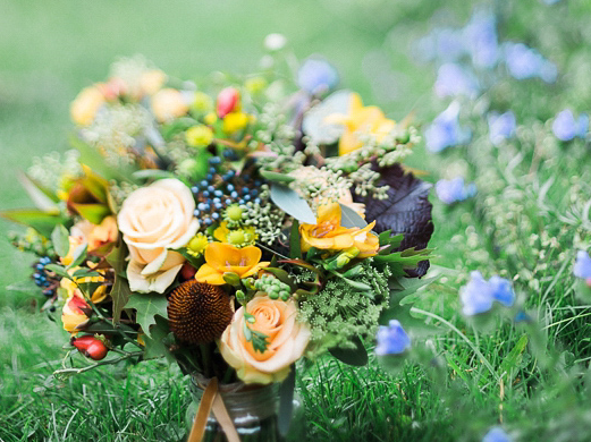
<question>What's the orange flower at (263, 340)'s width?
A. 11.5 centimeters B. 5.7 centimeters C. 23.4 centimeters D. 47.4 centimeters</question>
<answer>B. 5.7 centimeters</answer>
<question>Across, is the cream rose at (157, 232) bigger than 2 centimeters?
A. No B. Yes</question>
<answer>B. Yes</answer>
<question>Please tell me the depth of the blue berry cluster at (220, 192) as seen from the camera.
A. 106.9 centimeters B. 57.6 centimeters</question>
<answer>B. 57.6 centimeters</answer>
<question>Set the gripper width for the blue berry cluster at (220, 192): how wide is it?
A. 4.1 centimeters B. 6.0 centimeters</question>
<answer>A. 4.1 centimeters</answer>
